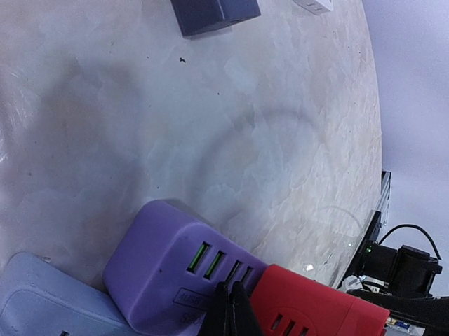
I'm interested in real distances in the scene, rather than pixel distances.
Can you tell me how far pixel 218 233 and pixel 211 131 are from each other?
5.3 centimetres

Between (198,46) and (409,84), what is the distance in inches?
16.98

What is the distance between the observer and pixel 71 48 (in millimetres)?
71

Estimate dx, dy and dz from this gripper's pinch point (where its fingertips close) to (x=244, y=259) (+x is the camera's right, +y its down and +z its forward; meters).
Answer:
(0.007, -0.011, 0.008)

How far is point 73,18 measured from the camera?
0.07 meters

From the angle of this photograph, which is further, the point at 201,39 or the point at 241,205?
the point at 241,205

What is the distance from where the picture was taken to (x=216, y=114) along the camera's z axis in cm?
12.2

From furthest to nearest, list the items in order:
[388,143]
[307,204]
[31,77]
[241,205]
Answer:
[388,143], [307,204], [241,205], [31,77]

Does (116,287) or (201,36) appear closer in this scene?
(116,287)

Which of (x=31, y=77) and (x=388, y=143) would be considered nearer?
(x=31, y=77)

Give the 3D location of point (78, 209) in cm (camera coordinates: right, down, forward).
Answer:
(-5.6, 1.6, 8.2)

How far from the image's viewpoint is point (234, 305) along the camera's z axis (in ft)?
0.24

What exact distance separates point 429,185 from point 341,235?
34.6 cm

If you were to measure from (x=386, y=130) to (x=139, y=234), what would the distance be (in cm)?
51.1

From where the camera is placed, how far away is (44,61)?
6.5 centimetres

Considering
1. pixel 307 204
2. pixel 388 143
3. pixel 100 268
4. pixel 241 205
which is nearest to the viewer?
pixel 100 268

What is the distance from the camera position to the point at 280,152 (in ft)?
0.54

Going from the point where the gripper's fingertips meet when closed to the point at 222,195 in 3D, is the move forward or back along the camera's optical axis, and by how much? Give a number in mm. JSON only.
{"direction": "forward", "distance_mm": 39}

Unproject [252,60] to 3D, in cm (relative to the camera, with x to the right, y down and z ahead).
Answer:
(1.6, -6.2, 13.3)

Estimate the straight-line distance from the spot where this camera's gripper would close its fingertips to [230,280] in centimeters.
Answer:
0.5

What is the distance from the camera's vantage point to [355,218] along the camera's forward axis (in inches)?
12.73

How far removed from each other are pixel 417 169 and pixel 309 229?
1.349 feet

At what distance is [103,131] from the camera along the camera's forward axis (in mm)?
85

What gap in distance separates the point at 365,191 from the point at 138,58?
0.37 metres

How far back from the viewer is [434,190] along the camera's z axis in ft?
1.39

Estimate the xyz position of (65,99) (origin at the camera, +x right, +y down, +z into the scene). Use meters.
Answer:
(-0.057, -0.025, 0.073)

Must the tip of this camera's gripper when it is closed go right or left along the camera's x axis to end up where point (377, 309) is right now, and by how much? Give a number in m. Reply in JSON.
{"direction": "right", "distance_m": 0.058}
